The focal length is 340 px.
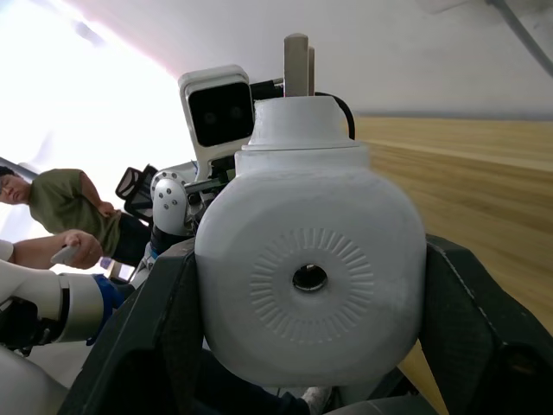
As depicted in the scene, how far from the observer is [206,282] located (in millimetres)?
83

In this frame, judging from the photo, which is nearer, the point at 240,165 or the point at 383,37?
the point at 240,165

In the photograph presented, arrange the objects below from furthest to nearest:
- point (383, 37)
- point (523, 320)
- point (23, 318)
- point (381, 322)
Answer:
1. point (383, 37)
2. point (23, 318)
3. point (381, 322)
4. point (523, 320)

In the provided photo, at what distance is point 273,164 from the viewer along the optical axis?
85 mm

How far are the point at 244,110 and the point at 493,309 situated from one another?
19.3 cm

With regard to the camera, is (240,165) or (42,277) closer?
(240,165)

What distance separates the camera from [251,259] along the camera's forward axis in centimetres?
8.0

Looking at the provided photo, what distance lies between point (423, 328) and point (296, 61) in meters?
0.081

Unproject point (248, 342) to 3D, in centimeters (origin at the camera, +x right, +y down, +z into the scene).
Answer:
(-0.7, 3.4, 8.4)

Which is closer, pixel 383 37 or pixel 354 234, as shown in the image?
pixel 354 234

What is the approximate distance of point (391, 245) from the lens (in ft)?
0.261

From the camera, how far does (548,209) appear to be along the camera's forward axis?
0.284 metres

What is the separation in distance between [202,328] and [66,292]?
304mm

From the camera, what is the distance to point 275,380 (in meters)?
0.086

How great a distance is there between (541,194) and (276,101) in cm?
31.4

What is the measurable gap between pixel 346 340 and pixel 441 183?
14.61 inches

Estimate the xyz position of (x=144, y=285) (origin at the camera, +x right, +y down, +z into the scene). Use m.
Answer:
(-0.029, 0.017, 0.073)

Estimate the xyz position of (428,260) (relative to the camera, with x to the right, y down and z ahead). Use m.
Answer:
(0.038, 0.014, 0.085)

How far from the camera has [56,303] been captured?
12.31 inches

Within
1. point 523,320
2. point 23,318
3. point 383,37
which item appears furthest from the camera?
point 383,37

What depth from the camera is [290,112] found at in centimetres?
8.7

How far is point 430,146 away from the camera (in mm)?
455

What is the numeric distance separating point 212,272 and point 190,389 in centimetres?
2.6
